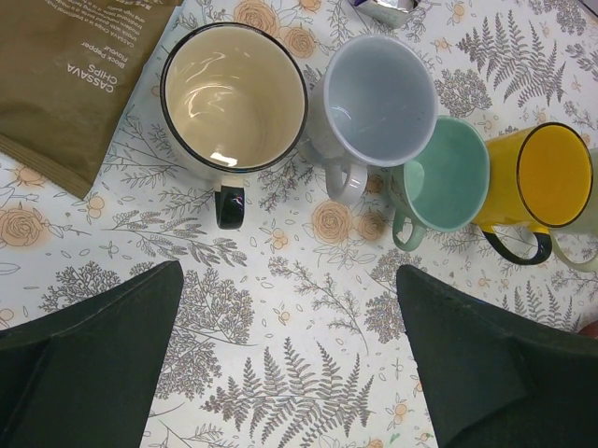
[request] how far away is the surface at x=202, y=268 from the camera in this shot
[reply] around 295 mm
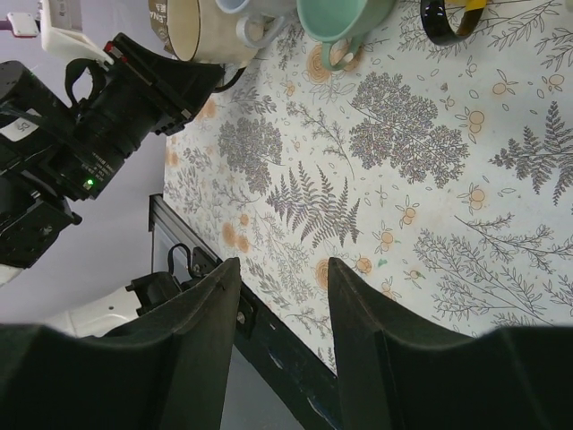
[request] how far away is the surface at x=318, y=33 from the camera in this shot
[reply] around 301 mm
